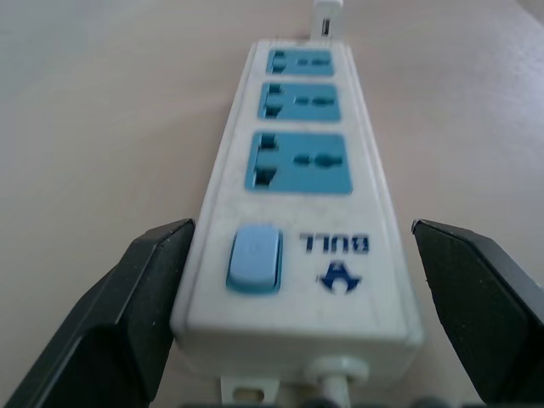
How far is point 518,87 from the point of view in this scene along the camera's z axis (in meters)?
0.217

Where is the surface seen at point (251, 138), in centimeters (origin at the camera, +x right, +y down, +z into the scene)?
(-0.7, -2.3, 11.6)

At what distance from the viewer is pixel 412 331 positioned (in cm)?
6.9

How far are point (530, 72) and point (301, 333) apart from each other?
26.6 cm

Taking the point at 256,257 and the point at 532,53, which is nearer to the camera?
the point at 256,257

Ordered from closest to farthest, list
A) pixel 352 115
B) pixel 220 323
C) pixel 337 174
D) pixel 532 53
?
pixel 220 323 < pixel 337 174 < pixel 352 115 < pixel 532 53

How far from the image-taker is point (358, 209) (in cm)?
9.2

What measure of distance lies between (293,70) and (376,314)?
0.385 ft

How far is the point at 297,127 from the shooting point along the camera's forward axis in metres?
0.120

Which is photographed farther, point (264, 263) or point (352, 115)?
point (352, 115)

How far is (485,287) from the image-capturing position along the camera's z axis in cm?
6.9

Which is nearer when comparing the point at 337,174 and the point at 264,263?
the point at 264,263

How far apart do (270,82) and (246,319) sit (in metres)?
0.107

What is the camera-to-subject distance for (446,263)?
0.086 m

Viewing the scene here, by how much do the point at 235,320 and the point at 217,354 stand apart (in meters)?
0.013

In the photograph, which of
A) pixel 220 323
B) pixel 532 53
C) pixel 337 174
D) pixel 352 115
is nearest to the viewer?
pixel 220 323

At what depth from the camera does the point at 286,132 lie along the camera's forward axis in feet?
0.386

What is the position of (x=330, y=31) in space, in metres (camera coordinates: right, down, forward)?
(0.042, -0.126, 0.242)

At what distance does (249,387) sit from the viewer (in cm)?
8.7

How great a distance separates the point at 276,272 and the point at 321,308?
1.3cm

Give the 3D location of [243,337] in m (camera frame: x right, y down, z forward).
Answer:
(-0.006, 0.028, 0.071)

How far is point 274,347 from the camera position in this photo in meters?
0.074

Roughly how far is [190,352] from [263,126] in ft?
0.256
